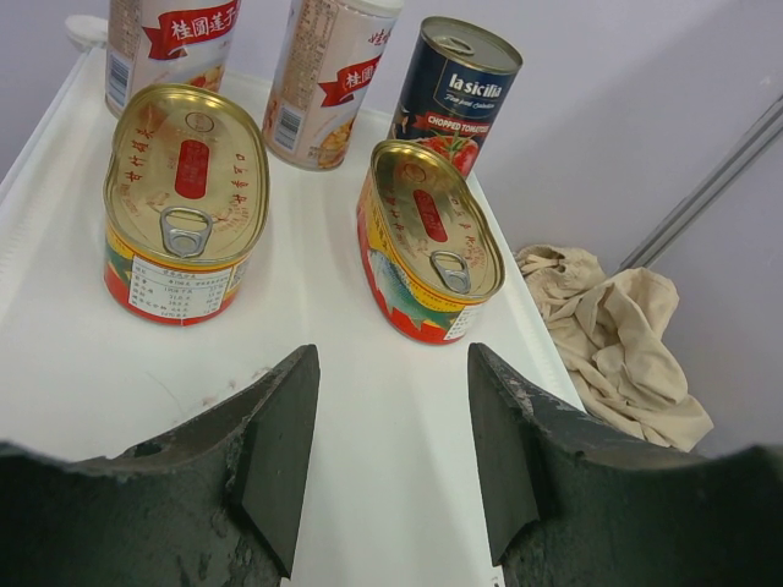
Where should a robot be, left or right of the tin at column 186, row 188, to push it away from the side edge of the picture it's nearest? Left.
If something struck the tin at column 186, row 188 on its right as seen in the photo, would the tin at column 186, row 188 move toward the middle or the edge of the frame? The edge.
